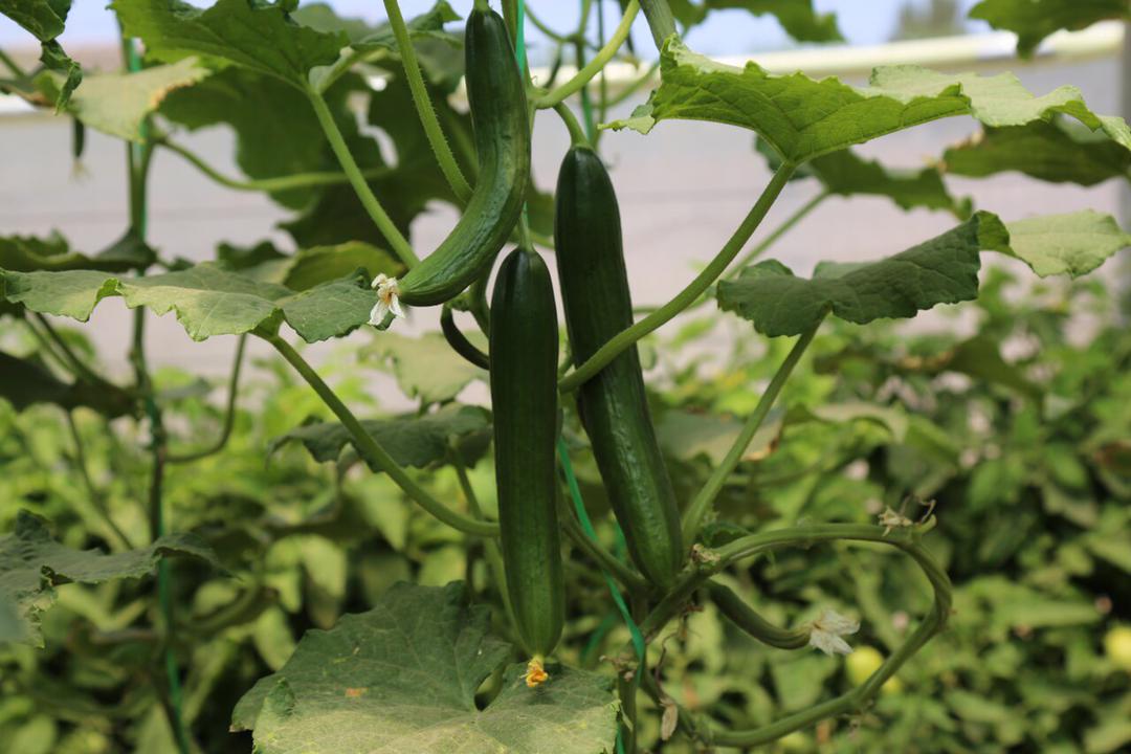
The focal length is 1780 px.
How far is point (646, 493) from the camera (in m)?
0.68
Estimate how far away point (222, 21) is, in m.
0.73
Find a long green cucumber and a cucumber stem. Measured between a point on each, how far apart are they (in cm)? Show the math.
Long green cucumber: at (622, 377), depth ≈ 69.0 cm
Cucumber stem: at (687, 292), depth ≈ 65.9 cm
Offset in the image plane ≈ 3.9 cm
Depth offset = 69.0 - 65.9 = 3.1 cm
Total distance = sqrt(offset in the image plane^2 + depth offset^2) = sqrt(3.9^2 + 3.1^2) = 5.0 cm
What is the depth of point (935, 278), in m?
0.71
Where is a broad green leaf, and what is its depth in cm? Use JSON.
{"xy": [865, 283], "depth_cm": 73.3}
